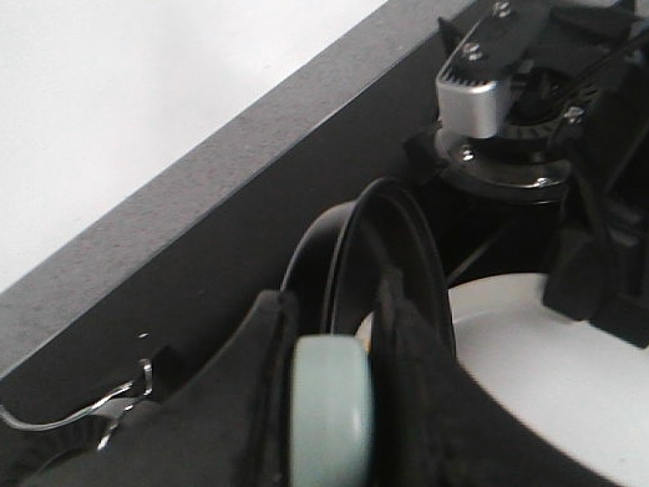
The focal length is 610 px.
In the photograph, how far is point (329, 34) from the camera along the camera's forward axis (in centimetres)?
65.3

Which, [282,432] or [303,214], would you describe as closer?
[282,432]

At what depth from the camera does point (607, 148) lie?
22.7cm

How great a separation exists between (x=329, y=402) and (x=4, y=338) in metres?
0.530

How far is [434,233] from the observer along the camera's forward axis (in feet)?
1.462

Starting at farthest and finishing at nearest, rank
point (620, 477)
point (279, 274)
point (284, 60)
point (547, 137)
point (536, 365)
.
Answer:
point (284, 60), point (279, 274), point (547, 137), point (536, 365), point (620, 477)

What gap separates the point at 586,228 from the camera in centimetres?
25.2

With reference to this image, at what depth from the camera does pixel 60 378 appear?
0.487 m

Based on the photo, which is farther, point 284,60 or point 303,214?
point 284,60

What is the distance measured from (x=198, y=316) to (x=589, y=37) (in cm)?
34.7

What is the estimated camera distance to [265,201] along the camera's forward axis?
1.761 feet

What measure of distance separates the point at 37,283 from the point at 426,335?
0.546 m

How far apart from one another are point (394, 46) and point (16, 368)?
453mm

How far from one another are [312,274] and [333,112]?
0.444 metres

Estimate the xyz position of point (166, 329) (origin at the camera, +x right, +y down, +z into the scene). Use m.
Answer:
(-0.122, 0.066, 0.484)

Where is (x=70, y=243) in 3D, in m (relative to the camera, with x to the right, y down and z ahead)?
(-0.241, -0.001, 0.593)

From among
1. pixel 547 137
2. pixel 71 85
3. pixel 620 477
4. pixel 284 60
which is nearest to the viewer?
pixel 620 477

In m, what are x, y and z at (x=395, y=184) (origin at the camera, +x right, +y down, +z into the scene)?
(0.027, -0.022, 0.232)

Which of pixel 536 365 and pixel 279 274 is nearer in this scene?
pixel 536 365

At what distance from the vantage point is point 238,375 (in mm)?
88

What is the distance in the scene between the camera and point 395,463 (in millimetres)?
91

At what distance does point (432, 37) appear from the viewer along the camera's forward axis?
0.603 meters

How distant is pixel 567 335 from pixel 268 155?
348 mm
